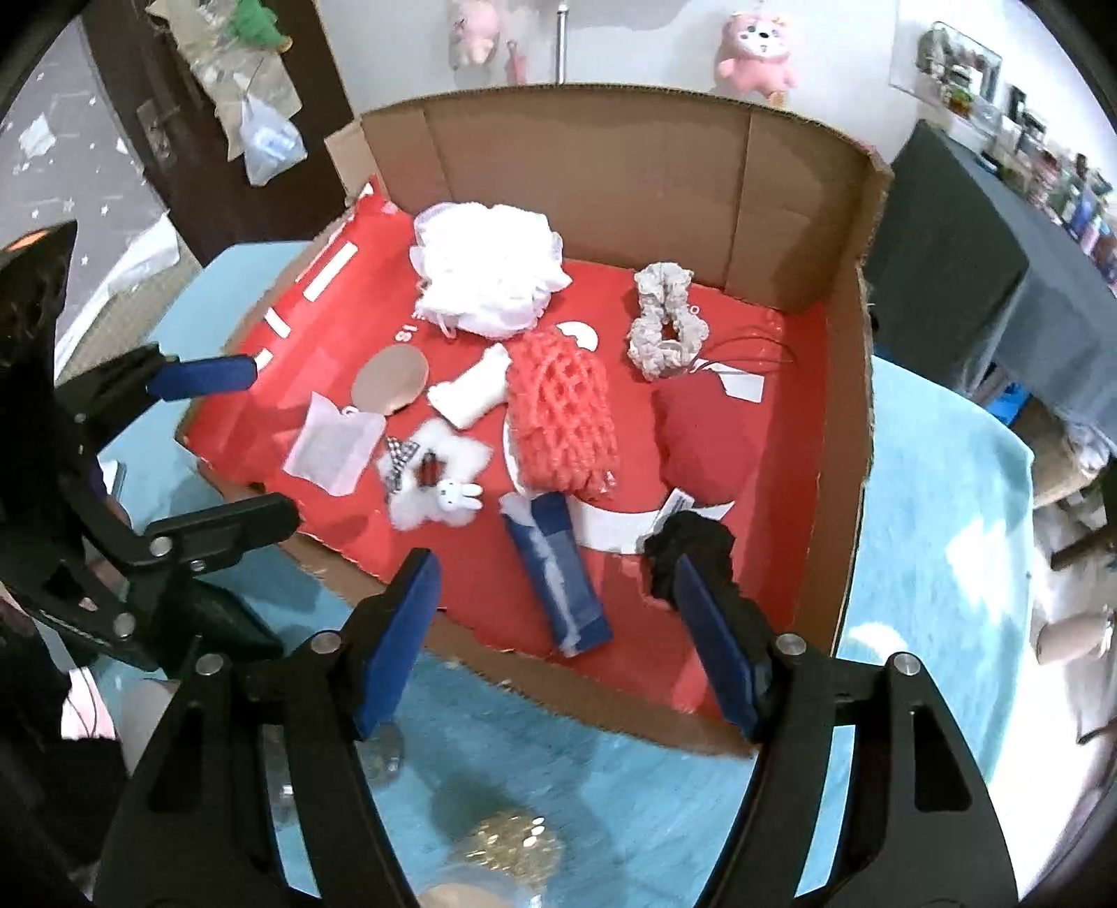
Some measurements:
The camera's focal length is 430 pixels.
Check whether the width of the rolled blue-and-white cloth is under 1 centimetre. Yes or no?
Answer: No.
